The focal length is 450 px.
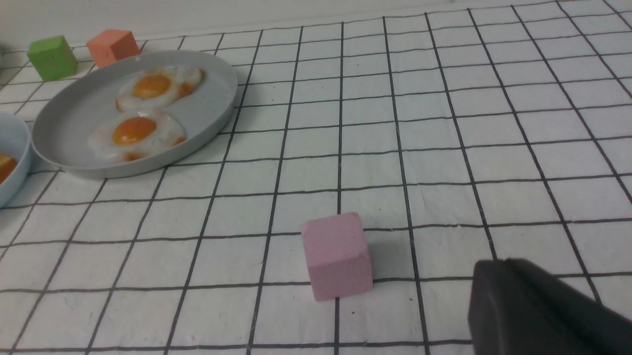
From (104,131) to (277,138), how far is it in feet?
0.523

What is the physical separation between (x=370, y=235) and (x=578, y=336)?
216mm

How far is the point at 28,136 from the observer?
1.279 feet

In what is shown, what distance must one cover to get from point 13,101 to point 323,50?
340 millimetres

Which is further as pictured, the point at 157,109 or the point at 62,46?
the point at 62,46

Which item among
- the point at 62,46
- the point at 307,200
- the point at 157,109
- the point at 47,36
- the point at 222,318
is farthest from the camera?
the point at 47,36

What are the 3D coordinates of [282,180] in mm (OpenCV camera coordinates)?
(-34, -4, 346)

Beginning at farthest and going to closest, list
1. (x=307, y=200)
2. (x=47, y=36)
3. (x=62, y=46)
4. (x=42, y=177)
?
(x=47, y=36) > (x=62, y=46) > (x=42, y=177) > (x=307, y=200)

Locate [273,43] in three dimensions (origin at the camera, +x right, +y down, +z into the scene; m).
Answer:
(-0.059, -0.163, 0.512)

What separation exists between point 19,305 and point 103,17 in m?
0.407

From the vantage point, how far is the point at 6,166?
1.212ft

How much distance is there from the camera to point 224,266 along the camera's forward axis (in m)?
0.292

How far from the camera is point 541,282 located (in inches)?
3.78

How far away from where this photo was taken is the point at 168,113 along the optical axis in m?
0.425

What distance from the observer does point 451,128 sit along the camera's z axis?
36.6 centimetres

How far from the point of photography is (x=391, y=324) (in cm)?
25.0

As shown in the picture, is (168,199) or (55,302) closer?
(55,302)

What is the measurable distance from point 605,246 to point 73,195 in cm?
38.2

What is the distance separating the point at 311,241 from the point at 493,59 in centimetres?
29.0

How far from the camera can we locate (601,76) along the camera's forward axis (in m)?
0.392

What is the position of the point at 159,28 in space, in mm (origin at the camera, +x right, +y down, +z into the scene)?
(-209, -198, 565)

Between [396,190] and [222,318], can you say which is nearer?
[222,318]

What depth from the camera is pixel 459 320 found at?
24.7 centimetres
